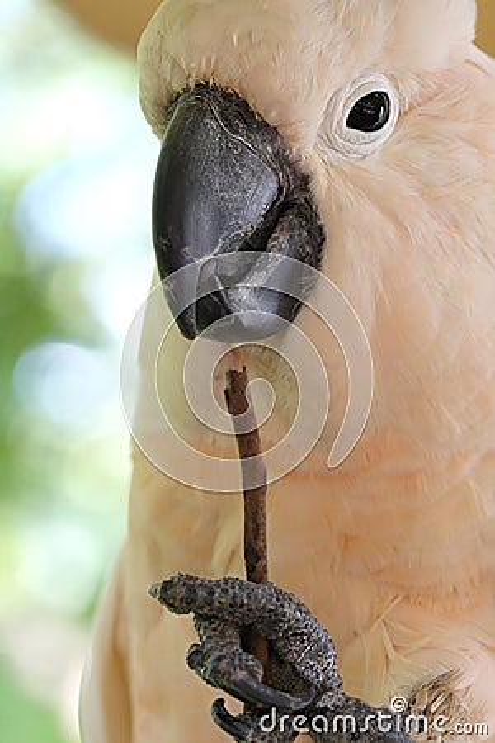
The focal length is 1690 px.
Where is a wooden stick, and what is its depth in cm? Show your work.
Pixel: (251, 496)
Edge pixels: (245, 367), (264, 667)
Apparent span = sqrt((264 - 245)^2 + (667 - 367)^2) = 301 px
True span: about 6.3 cm
Distance = focal length * true span / apparent span = 1690 * 6.3 / 301 = 35.4 cm
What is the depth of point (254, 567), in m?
0.35
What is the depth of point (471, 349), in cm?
41.0
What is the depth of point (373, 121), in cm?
40.9
